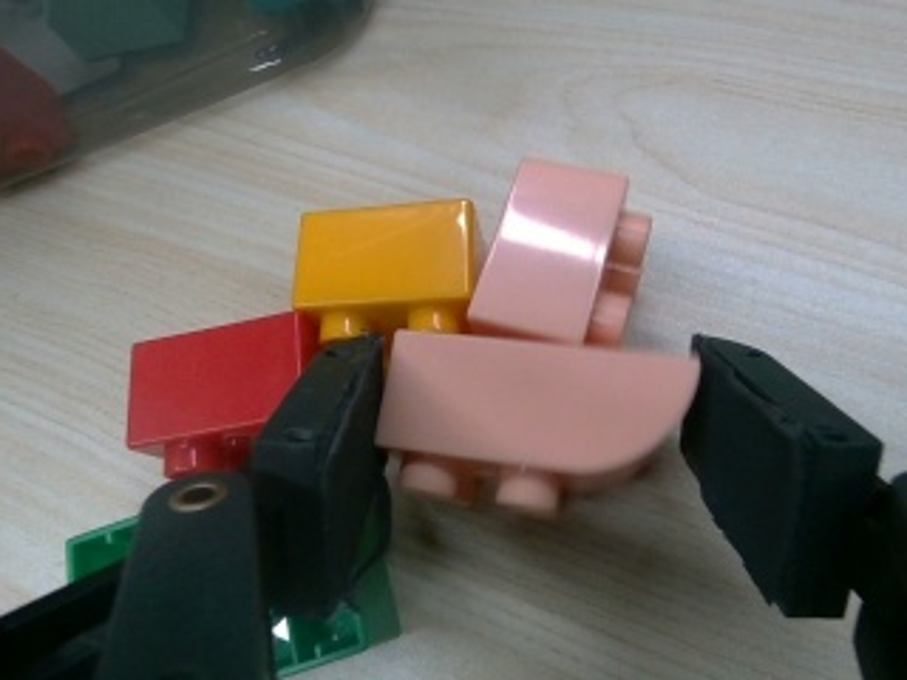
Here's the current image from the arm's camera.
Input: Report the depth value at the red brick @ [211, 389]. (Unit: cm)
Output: Approximately 10.3 cm.
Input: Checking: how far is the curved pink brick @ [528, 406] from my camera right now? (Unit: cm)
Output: About 8.0 cm from the camera.
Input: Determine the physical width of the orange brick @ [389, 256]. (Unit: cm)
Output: Best guess: 2.2 cm.
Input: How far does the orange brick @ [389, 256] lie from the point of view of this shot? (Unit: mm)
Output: 106 mm, roughly.
